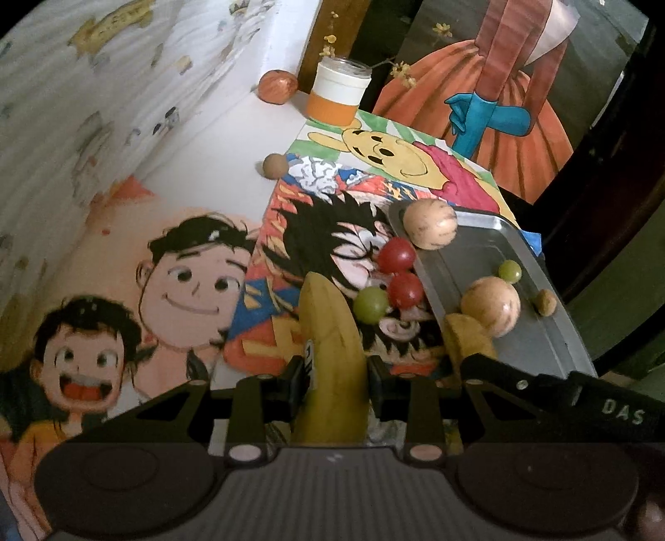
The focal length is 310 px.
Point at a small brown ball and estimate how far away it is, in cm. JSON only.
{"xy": [275, 166], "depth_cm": 28.7}
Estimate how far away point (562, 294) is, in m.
0.781
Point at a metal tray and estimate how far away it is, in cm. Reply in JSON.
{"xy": [541, 344], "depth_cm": 26.6}
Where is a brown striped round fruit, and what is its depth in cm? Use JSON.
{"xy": [430, 220], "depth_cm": 26.7}
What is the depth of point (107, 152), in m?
0.143
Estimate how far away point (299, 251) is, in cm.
24.4
